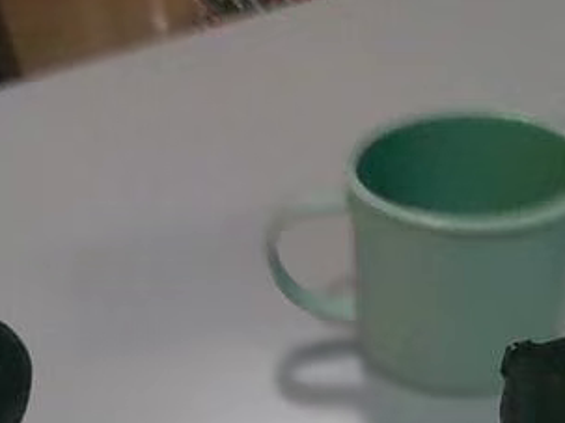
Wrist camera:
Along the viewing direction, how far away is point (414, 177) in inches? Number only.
12
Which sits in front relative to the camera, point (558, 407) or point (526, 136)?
point (558, 407)
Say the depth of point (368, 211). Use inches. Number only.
10
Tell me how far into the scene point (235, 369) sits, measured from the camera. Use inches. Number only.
12
